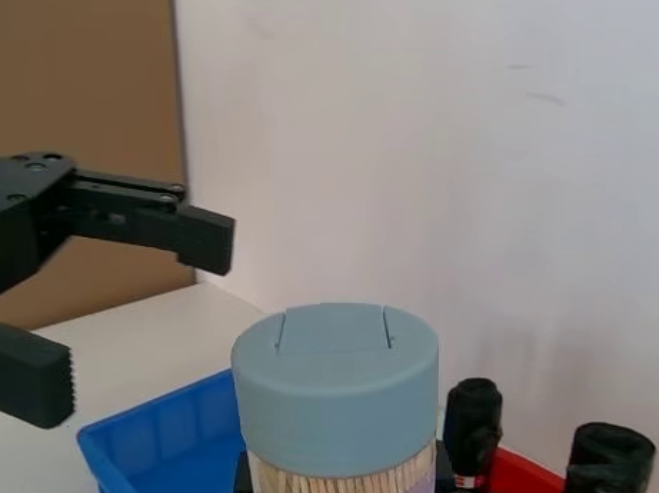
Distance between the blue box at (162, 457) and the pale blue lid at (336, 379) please 48.8 centimeters
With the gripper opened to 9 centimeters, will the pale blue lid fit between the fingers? yes
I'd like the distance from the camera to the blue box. 54.6 centimeters
